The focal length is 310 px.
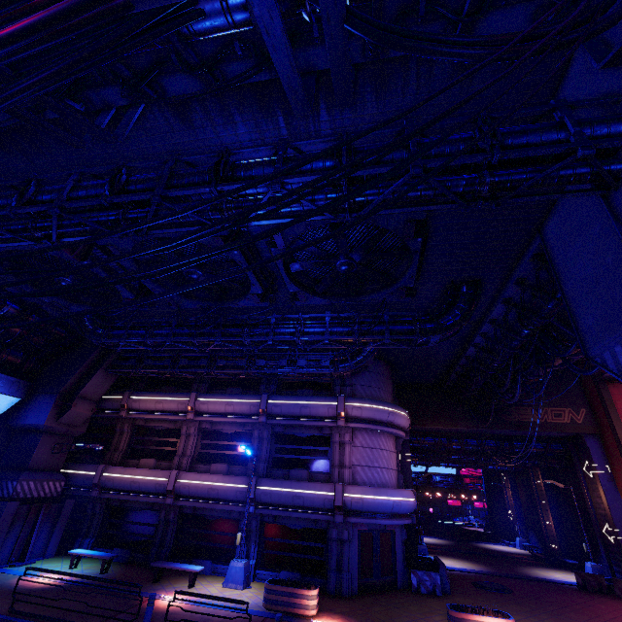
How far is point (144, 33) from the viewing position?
5.03 m

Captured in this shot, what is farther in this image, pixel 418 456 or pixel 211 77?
pixel 418 456

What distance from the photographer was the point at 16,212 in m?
7.01

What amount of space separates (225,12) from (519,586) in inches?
1158

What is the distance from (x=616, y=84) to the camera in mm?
5293

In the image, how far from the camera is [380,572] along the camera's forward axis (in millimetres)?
16469

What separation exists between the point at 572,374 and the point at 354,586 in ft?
76.2

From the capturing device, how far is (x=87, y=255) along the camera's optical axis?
12.1 m

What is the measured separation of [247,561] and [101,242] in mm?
16245

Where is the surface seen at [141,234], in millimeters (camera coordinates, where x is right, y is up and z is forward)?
(-3936, 1771, 7219)

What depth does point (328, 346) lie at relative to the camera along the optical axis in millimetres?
14016

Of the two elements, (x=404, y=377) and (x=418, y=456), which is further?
(x=418, y=456)

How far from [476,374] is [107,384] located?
23.8 m

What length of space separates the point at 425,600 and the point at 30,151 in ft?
79.7

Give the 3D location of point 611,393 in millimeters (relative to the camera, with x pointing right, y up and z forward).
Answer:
(21611, -5900, 22344)

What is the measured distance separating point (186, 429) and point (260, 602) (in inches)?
407

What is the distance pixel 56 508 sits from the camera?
58.5ft

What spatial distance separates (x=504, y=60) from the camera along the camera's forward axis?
2.99m

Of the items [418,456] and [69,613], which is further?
[418,456]

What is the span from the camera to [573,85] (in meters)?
6.38

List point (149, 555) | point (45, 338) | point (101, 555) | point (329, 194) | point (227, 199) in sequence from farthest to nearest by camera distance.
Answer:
1. point (45, 338)
2. point (149, 555)
3. point (101, 555)
4. point (227, 199)
5. point (329, 194)

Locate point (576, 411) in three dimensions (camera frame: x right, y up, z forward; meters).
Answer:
(20.37, -7.71, 23.83)

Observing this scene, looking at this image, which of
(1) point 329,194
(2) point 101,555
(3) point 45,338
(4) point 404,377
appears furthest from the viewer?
(4) point 404,377
